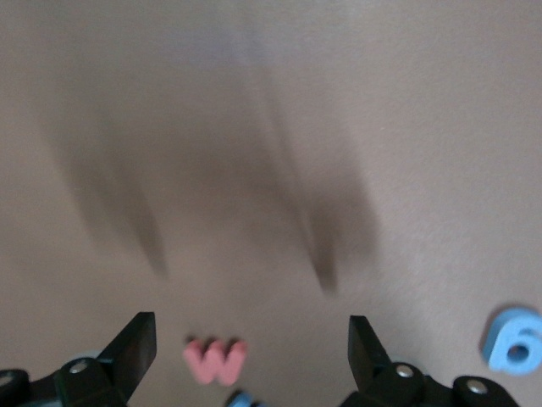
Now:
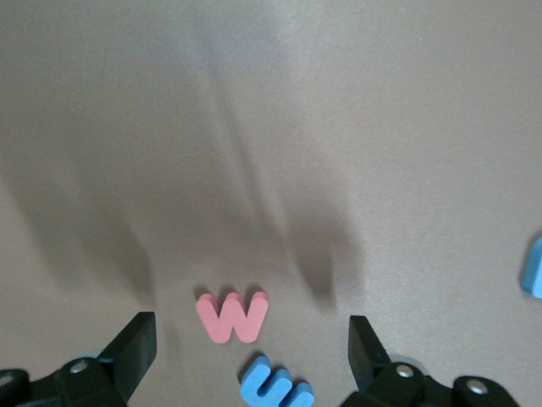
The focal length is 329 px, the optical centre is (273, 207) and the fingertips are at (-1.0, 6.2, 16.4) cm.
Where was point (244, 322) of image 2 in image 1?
[224, 369]
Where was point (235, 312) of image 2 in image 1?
[216, 361]
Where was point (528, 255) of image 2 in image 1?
[489, 328]
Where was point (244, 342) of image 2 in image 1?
[224, 385]
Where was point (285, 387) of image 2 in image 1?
out of view
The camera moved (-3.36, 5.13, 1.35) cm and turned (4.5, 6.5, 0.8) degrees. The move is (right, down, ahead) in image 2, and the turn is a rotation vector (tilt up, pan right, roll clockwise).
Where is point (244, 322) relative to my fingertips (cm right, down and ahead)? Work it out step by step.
In image 1: (224, 369)
Lens distortion: small
Without the rotation = (224, 369) rotated by (-4.5, -6.5, -0.8) degrees = (185, 408)
Disparity in y = 408 - 322 = 86 px
Pixels from centre = 408 - 207 = 201 px
Depth = (focal length * move down - pixels from centre * move ahead) / disparity = (329 * 5.13 - 201 * 1.35) / 86 = (1687.77 - 271.35) / 86 = 1416.42 / 86 = 16.5 cm
Right of the camera = (x - centre x) * depth / focal length = (244 - 273) * 16.5 / 329 = -1.5 cm
Down from the camera = (y - centre y) * depth / focal length = (322 - 207) * 16.5 / 329 = 5.8 cm
From the fingertips = (right, down, depth) - fingertips = (-1.5, 5.8, 16.5) - (-1.0, 6.2, 16.4) = (-0.5, -0.4, 0.1) cm
Is that point where the fingertips would close? yes
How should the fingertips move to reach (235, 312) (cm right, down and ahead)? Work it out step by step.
In image 1: (216, 361)
Lens distortion: small
Without the rotation = (216, 361) rotated by (-4.5, -6.5, -0.8) degrees = (176, 400)
Disparity in y = 400 - 312 = 88 px
Pixels from centre = 400 - 207 = 193 px
Depth = (focal length * move down - pixels from centre * move ahead) / disparity = (329 * 5.13 - 193 * 1.35) / 88 = (1687.77 - 260.55) / 88 = 1427.22 / 88 = 16.2 cm
Right of the camera = (x - centre x) * depth / focal length = (235 - 273) * 16.2 / 329 = -1.9 cm
Down from the camera = (y - centre y) * depth / focal length = (312 - 207) * 16.2 / 329 = 5.2 cm
From the fingertips = (right, down, depth) - fingertips = (-1.9, 5.2, 16.2) - (-1.0, 6.2, 16.4) = (-0.9, -1.0, -0.2) cm
Is that point where the fingertips would close? maybe
